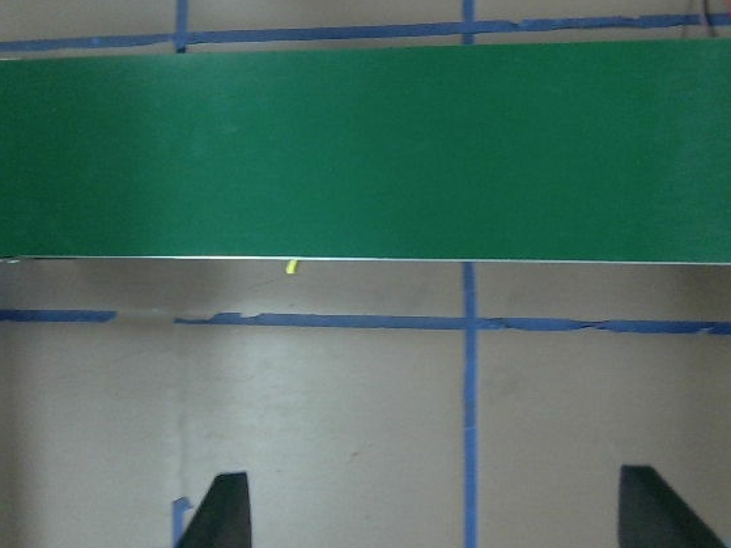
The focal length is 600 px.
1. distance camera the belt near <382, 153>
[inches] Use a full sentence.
Seen from the camera, the belt near <382, 153> lies at a depth of 16in.
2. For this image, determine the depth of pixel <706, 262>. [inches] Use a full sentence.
The depth of pixel <706, 262> is 15in.
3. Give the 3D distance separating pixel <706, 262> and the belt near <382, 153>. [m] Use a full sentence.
In the real scene, pixel <706, 262> and the belt near <382, 153> are separated by 0.22m, point to point.
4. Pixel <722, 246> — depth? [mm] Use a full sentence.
From the viewpoint of this photo, pixel <722, 246> is 380mm away.
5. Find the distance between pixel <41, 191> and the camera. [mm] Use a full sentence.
Pixel <41, 191> appears at a camera distance of 455mm.
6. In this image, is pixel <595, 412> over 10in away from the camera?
Yes.
